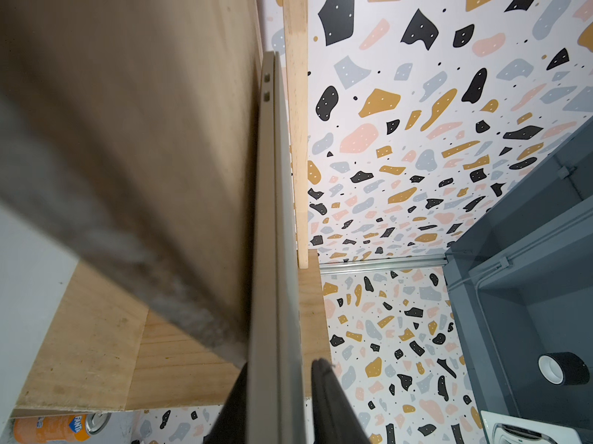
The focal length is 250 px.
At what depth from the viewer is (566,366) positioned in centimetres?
145.3

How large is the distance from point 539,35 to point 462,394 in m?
0.80

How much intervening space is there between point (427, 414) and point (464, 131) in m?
0.70

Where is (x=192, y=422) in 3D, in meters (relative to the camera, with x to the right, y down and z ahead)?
(-0.282, 0.508, 0.647)

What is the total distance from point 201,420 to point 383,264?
2.224 ft

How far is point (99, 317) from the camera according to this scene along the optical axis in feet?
0.88

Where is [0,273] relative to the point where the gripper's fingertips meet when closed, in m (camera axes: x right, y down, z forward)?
(-0.150, -0.029, 0.030)

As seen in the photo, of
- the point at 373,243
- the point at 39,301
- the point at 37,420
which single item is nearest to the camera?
the point at 39,301

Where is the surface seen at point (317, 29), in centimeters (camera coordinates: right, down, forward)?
(2.2, -19.1, 27.3)

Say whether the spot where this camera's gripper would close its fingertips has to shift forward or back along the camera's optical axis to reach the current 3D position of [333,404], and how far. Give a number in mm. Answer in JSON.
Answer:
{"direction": "back", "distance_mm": 25}

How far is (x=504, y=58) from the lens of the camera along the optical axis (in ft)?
1.07

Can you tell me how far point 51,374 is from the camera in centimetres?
21.0

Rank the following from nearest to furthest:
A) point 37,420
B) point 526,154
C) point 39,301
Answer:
point 39,301, point 37,420, point 526,154

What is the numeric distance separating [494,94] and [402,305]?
60.4 cm

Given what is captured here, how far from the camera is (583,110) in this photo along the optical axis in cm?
40.8

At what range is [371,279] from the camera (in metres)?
0.83

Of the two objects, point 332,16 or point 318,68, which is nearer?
point 332,16

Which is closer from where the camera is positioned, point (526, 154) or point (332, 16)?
point (332, 16)

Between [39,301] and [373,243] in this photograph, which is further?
[373,243]

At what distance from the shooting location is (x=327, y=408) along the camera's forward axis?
68 mm

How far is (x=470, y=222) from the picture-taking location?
0.68 meters

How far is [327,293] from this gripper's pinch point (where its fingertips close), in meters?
0.75

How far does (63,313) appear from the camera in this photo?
8.93 inches

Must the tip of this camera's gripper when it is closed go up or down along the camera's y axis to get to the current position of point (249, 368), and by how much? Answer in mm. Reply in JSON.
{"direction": "up", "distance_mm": 21}

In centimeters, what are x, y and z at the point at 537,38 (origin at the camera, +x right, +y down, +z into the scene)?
(28.2, -20.1, 31.1)

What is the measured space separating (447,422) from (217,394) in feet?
2.37

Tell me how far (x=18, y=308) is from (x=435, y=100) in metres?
0.47
